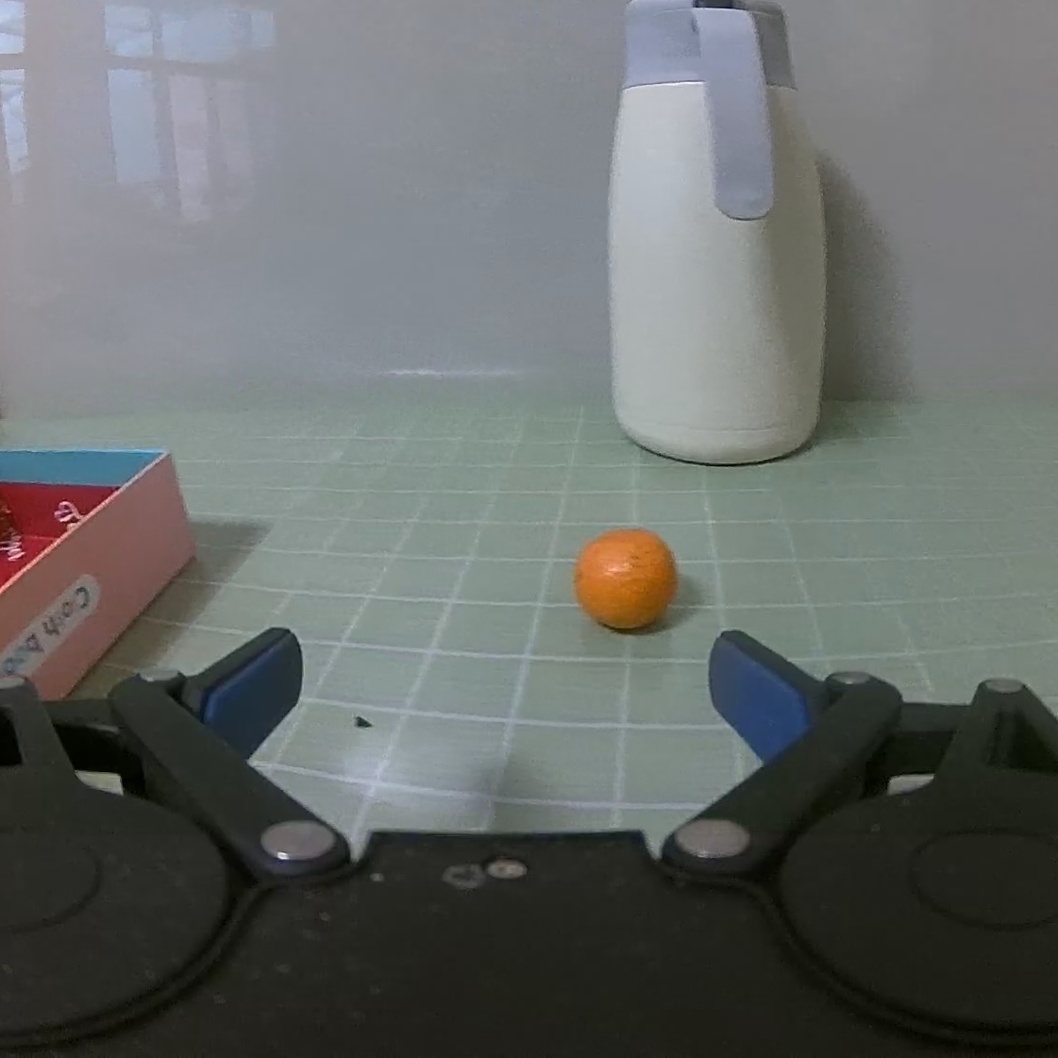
Taking image rows numbered from the top, is the row of the orange fruit at (627, 570) minus the row of the white thermos jug at (684, 297) negative or positive? Answer in JSON. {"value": "positive"}
A puck slides from the box at (8, 528) horizontally toward the right border of the image. Will it go over the image's central vertical line? Answer in JSON. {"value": "yes"}
